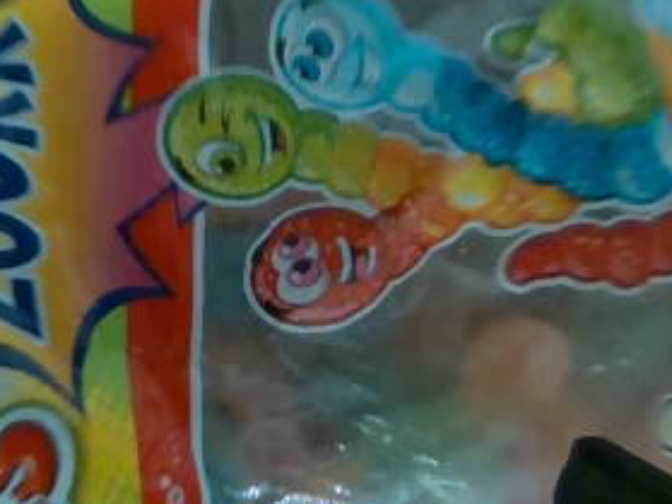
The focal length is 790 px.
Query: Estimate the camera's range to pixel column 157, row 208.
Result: 3.7 in or so.
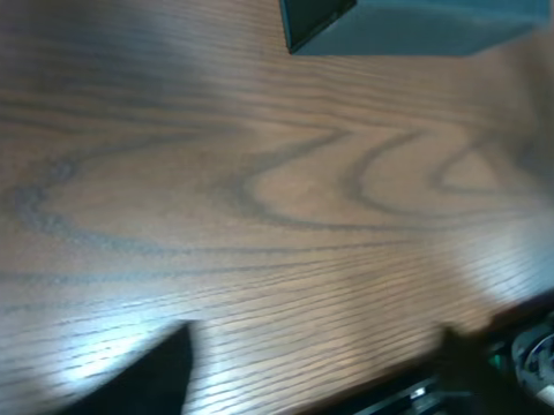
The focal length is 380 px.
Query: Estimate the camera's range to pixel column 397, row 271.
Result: 12.3 in or so.
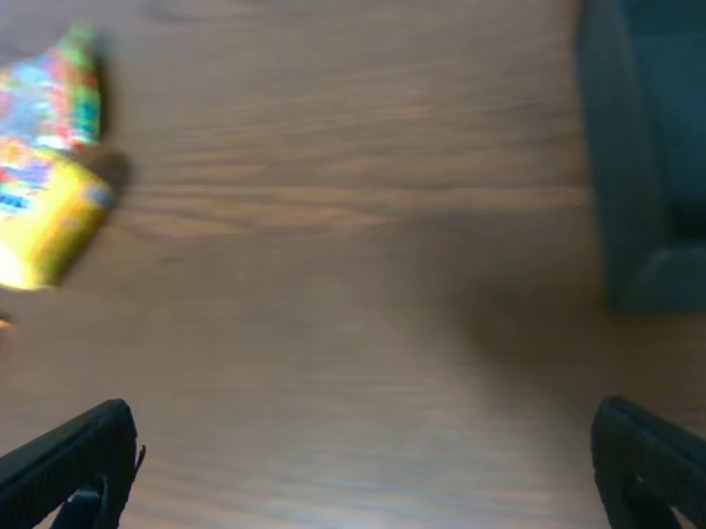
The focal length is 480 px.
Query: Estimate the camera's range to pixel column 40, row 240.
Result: 12.6 in or so.
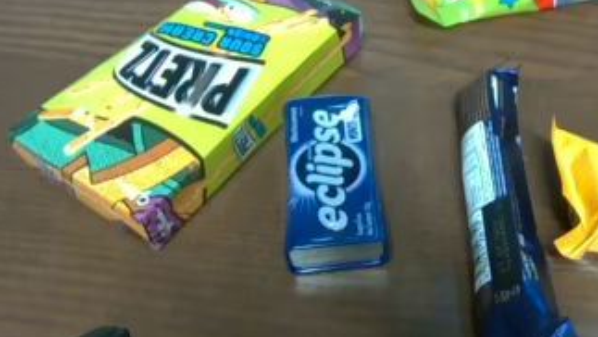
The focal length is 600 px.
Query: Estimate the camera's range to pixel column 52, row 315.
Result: 9.8 in or so.
